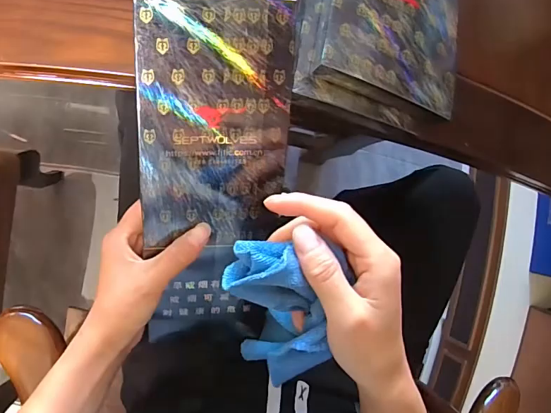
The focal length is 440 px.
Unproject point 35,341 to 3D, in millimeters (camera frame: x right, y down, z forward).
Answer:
(-204, 119, 322)

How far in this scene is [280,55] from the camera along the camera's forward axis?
272mm

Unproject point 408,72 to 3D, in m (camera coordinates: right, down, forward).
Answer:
(0.096, -0.091, 0.281)

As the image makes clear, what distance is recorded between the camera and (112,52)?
29.1 centimetres

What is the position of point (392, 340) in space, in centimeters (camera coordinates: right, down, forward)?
(7.4, 7.8, 24.9)

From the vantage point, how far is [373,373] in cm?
24.7

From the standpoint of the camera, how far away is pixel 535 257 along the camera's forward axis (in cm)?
102.5

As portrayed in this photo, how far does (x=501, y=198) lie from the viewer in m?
1.044

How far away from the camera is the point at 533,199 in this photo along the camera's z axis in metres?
1.027

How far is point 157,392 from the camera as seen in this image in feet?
1.316

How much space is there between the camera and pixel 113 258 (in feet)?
1.021

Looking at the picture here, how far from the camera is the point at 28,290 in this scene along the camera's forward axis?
2.922 ft
